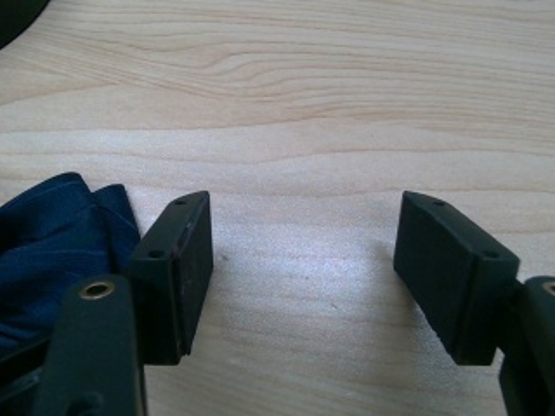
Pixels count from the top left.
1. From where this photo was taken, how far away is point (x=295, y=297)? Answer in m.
0.105 m
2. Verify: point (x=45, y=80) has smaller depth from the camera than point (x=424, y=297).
no
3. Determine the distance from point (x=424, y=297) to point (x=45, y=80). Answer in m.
0.154 m
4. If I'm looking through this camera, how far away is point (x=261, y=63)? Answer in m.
0.150 m
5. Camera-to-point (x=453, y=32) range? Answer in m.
0.162 m
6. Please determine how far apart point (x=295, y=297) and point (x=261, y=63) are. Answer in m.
0.095 m
